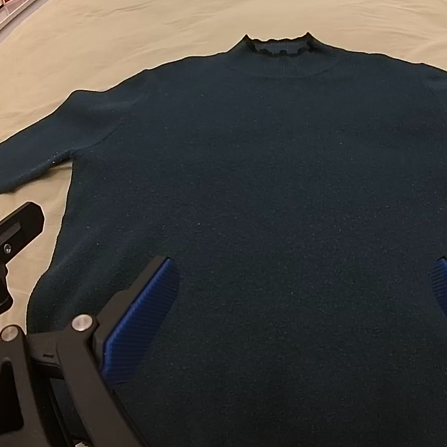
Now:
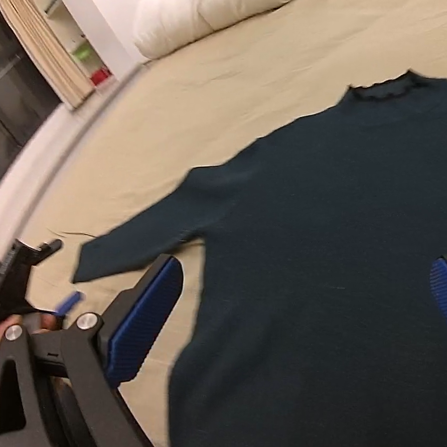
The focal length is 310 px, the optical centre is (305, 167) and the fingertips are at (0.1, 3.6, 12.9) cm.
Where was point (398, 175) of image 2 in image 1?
[273, 125]
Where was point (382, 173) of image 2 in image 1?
[258, 121]
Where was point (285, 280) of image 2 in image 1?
[147, 211]
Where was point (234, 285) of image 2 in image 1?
[96, 212]
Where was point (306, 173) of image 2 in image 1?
[184, 109]
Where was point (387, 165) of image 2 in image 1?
[264, 114]
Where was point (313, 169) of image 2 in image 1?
[191, 106]
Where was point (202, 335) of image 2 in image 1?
[61, 263]
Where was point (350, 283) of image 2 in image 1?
[213, 222]
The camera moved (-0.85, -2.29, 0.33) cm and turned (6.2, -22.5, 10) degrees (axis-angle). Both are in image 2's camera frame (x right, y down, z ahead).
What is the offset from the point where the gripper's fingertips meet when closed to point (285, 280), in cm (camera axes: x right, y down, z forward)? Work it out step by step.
Same point in image 1: (147, 211)
Lens distortion: large, but it mostly cancels out here
Corrected for the turn = (147, 211) rotated by (-6.2, 22.5, -10) degrees = (290, 254)
Parallax in y = 254 - 280 = -26 px
Pixels from centre = 254 - 167 = 87 px
Depth = (focal length * move down - pixels from centre * move ahead) / parallax = (310 * (-2.29) - 87 * 0.33) / (-26) = (-709.9 - 28.71) / (-26) = -738.61 / (-26) = 28.4 cm
Right of the camera ~ -1.9 cm
Down from the camera ~ 10.8 cm
Offset = (right, down, depth) - fingertips = (-1.9, 10.8, 28.4) - (0.1, 3.6, 12.9) = (-2.0, 7.2, 15.5) cm
Is that point where the fingertips would close? no
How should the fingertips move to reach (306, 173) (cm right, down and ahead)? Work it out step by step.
Same point in image 1: (184, 109)
Lens distortion: too large to triangulate
Estimated depth ~ 36.9 cm
Right of the camera = (x - centre x) * depth / focal length = (306 - 305) * 36.9 / 310 = 0.1 cm
Down from the camera = (y - centre y) * depth / focal length = (173 - 167) * 36.9 / 310 = 0.7 cm
Offset = (right, down, depth) - fingertips = (0.1, 0.7, 36.9) - (0.1, 3.6, 12.9) = (0.0, -2.9, 24.0) cm
Is that point where the fingertips would close? no
